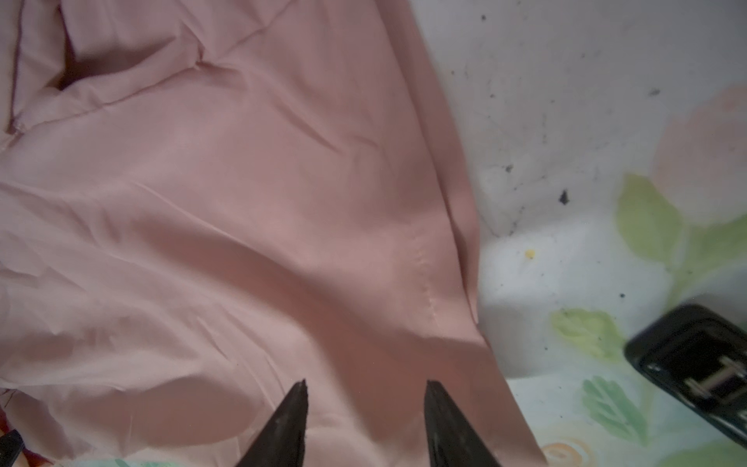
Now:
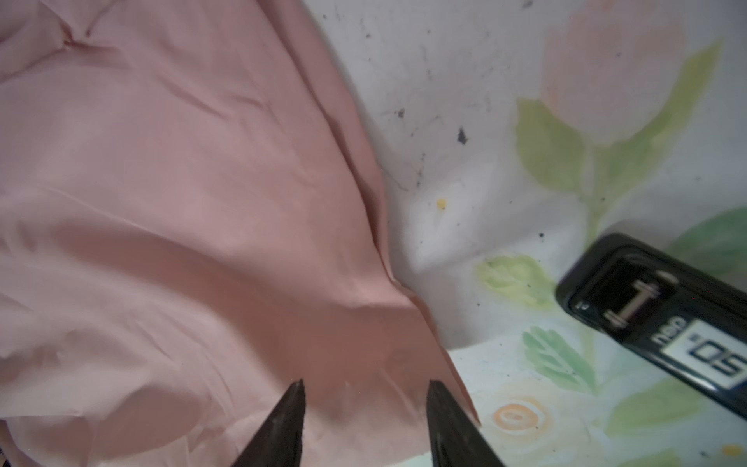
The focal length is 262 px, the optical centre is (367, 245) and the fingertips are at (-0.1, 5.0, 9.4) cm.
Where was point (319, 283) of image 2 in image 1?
[393, 310]
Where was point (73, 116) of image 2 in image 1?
[184, 126]
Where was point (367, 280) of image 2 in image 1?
[448, 317]
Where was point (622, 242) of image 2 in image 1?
[704, 315]
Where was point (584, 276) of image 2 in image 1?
[660, 340]
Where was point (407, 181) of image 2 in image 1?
[500, 229]
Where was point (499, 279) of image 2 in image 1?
[572, 328]
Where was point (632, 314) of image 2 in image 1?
[715, 386]
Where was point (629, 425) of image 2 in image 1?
out of view
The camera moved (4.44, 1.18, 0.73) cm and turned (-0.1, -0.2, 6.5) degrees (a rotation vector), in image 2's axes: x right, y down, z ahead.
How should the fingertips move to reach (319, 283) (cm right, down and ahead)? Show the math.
Match in image 1: (393, 310)
Lens distortion: small
Corrected for the turn = (393, 310) rotated by (0.1, 0.2, -6.5) degrees = (401, 306)
Disparity in x = 401 - 319 = 82 px
Pixels from centre = 401 - 367 = 34 px
Depth = (focal length · move right - pixels from centre · move ahead) / disparity = (262 · 4.44 - 34 · 0.73) / 82 = (1163.28 - 24.82) / 82 = 1138.46 / 82 = 13.9 cm
Right of the camera = (x - centre x) · depth / focal length = (319 - 367) · 13.9 / 262 = -2.5 cm
Down from the camera = (y - centre y) · depth / focal length = (283 - 245) · 13.9 / 262 = 2.0 cm
Offset = (right, down, depth) - fingertips = (-2.5, 2.0, 13.9) - (-0.1, 5.0, 9.4) = (-2.4, -3.0, 4.5) cm
Would the fingertips close on that exact spot? no
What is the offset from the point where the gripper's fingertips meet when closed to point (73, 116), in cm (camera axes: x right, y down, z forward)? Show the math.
Match in image 1: (184, 126)
Lens distortion: small
Corrected for the turn = (184, 126) rotated by (0.1, 0.2, -6.5) degrees = (173, 147)
Disparity in x = 173 - 73 = 100 px
Pixels from centre = 173 - 367 = -194 px
Depth = (focal length · move right - pixels from centre · move ahead) / disparity = (262 · 4.44 - (-194) · 0.73) / 100 = (1163.28 - (-141.62)) / 100 = 1304.9 / 100 = 13.0 cm
Right of the camera ≈ -14.5 cm
Down from the camera ≈ -6.0 cm
Offset = (right, down, depth) - fingertips = (-14.5, -6.0, 13.0) - (-0.1, 5.0, 9.4) = (-14.4, -11.0, 3.6) cm
Would the fingertips close on that exact spot? no
